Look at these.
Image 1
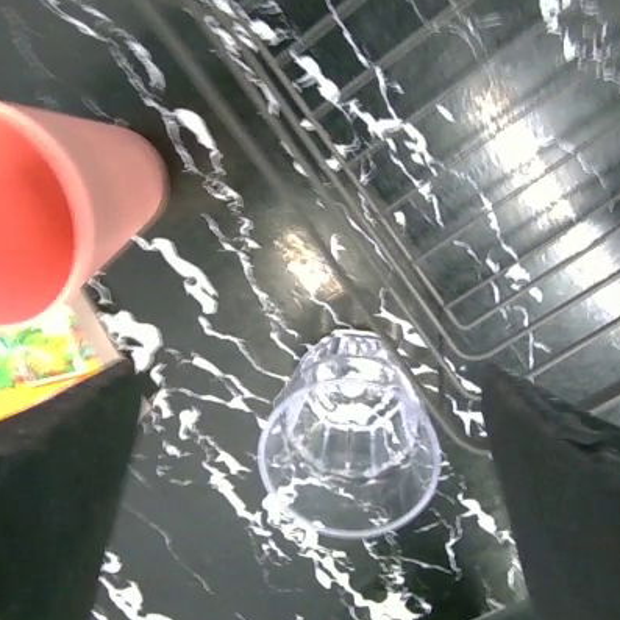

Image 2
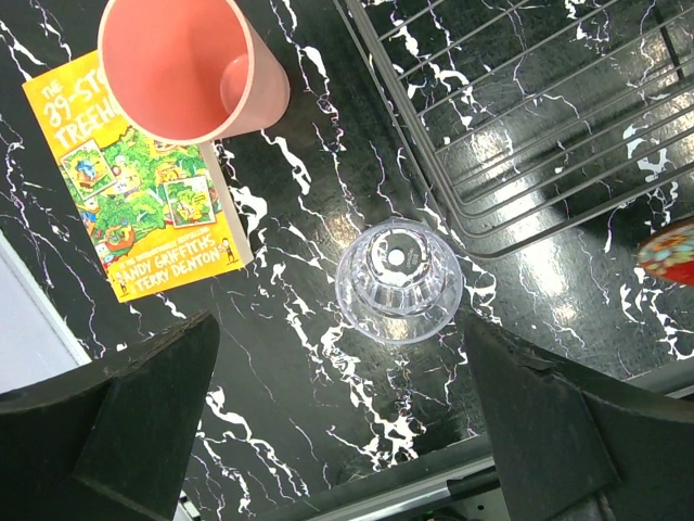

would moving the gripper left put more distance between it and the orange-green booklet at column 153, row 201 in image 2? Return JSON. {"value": false}
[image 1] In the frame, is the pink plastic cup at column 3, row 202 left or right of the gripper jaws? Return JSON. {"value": "left"}
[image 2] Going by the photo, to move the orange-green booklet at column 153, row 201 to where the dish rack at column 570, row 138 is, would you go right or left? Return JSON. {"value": "right"}
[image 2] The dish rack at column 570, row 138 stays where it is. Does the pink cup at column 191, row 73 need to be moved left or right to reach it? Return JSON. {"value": "right"}
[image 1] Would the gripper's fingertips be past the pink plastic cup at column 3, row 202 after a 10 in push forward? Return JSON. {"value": true}
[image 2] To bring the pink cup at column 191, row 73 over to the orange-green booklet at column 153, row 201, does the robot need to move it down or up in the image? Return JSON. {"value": "down"}
